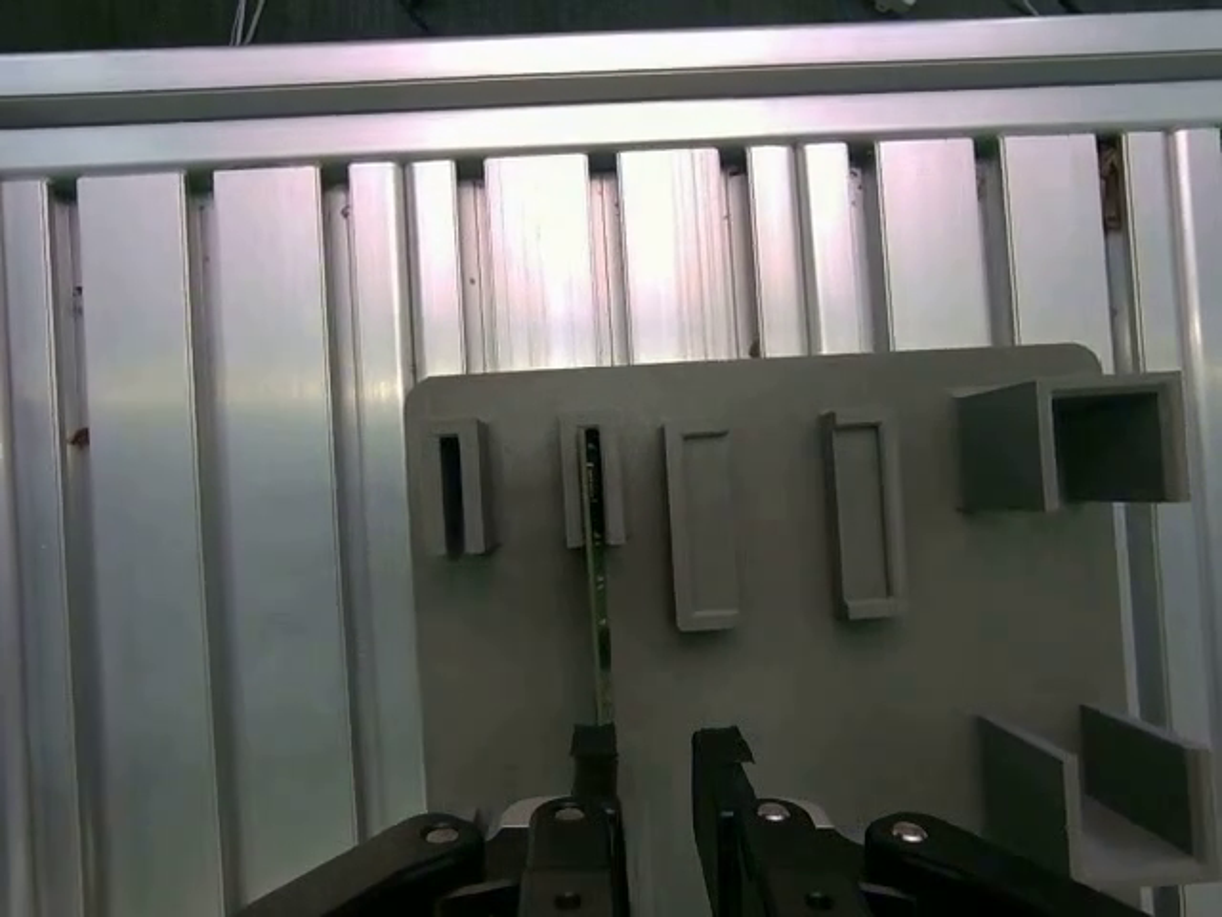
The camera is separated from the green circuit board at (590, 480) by 19.7 cm.
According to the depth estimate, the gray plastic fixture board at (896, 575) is 20.8 cm from the camera.
